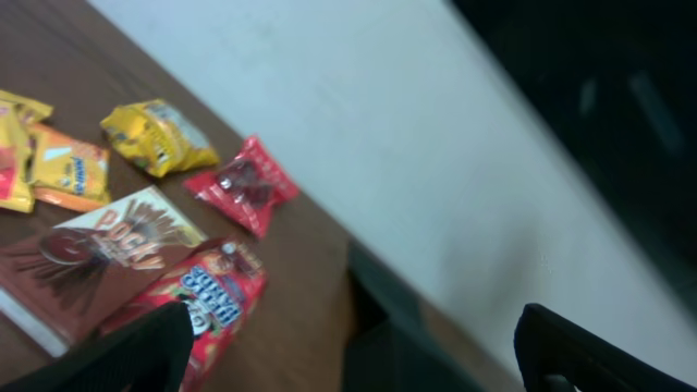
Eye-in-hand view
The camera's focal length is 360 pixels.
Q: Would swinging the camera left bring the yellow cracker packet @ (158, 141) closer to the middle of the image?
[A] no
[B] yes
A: B
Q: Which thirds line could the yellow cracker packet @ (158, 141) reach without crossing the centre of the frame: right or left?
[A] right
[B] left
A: B
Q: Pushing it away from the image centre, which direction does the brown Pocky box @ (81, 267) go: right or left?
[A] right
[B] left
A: B
